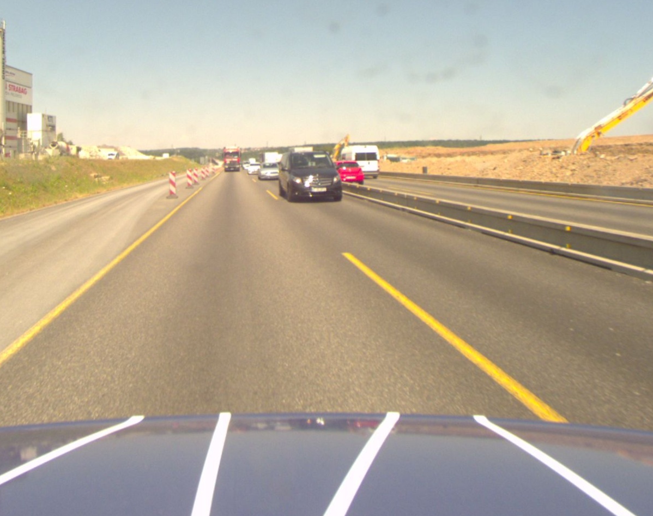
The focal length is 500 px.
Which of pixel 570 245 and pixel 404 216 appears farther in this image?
pixel 404 216

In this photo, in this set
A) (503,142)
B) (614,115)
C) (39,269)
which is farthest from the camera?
(503,142)

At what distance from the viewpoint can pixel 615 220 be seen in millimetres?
13565

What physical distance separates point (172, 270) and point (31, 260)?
9.76ft

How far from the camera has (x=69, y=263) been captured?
8046 mm

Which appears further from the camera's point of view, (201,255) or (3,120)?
(3,120)

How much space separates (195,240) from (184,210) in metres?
6.45

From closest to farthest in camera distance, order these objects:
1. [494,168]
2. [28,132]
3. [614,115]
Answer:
[494,168] → [614,115] → [28,132]

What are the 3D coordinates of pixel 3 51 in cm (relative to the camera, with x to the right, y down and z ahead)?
(-3761, -2347, 4855)

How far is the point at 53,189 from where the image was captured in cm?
2713

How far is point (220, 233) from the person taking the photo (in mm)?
11339

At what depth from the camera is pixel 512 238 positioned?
9.43 meters

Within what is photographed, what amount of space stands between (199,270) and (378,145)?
3082 cm

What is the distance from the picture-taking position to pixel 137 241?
399 inches

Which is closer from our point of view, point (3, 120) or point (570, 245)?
point (570, 245)

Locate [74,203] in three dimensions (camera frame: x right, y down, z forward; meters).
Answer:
(-11.19, -2.23, 20.13)

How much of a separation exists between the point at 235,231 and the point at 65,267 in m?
4.49

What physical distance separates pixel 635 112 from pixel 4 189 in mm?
46348

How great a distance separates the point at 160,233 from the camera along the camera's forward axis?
1137 cm

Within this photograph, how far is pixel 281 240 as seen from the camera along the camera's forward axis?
1038 centimetres

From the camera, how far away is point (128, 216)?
15072mm

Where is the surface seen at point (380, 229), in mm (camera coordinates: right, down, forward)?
(1085, -690, 11867)

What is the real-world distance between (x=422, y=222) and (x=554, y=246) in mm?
4687
